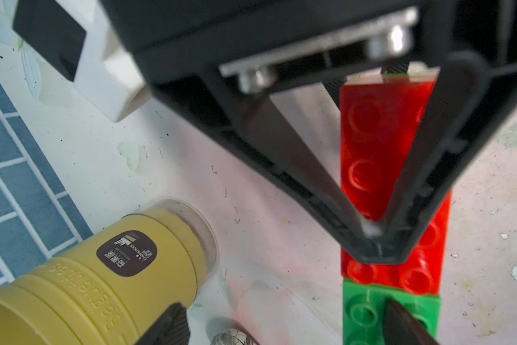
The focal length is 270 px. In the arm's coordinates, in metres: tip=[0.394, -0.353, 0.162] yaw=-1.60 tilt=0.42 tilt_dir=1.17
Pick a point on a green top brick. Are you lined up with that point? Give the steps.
Green top brick: pixel (364, 315)
Going straight down, the gripper lands at: (353, 158)
Gap right in the image: about 0.026 m
Gap up in the image: about -0.006 m
Image right, in the arm's axes = (cos(yaw), sin(yaw)) = (cos(-1.60), sin(-1.60)) = (-0.029, -1.000)
Image up, in the arm's axes = (-sin(yaw), cos(yaw)) = (1.000, -0.029)
Move = gap right * image right + gap up * image up = 0.026 * (-0.029, -1.000) + (-0.006) * (1.000, -0.029) = (-0.007, -0.026) m
New position = tip + move = (0.394, -0.353) + (-0.007, -0.026) = (0.387, -0.379) m
Distance to move = sqrt((-0.007)^2 + (-0.026)^2) = 0.027 m
Lined up (within 0.02 m)? 0.027 >= 0.02, so no
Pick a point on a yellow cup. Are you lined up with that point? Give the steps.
Yellow cup: pixel (93, 291)
Going straight down, the gripper lands at: (353, 158)
Gap right in the image: about -0.144 m
Gap up in the image: about -0.062 m
Image right, in the arm's axes = (cos(yaw), sin(yaw)) = (cos(-1.60), sin(-1.60)) = (-0.029, -1.000)
Image up, in the arm's axes = (-sin(yaw), cos(yaw)) = (1.000, -0.029)
Move = gap right * image right + gap up * image up = -0.144 * (-0.029, -1.000) + (-0.062) * (1.000, -0.029) = (-0.058, 0.146) m
New position = tip + move = (0.394, -0.353) + (-0.058, 0.146) = (0.336, -0.207) m
Distance to move = sqrt((-0.058)^2 + 0.146^2) = 0.157 m
Lined up (within 0.02 m)? 0.157 >= 0.02, so no
